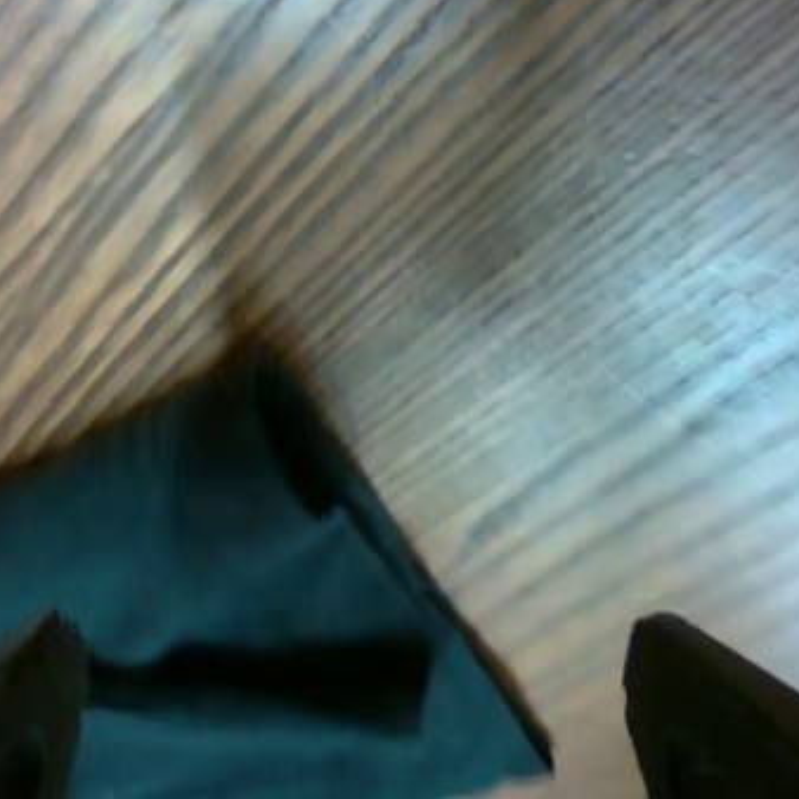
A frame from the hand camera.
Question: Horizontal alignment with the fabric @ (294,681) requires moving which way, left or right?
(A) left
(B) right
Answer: (A)

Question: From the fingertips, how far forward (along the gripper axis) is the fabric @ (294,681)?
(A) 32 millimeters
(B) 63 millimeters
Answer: (B)

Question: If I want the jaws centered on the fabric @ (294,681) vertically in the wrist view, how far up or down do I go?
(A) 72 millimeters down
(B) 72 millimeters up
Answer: (A)

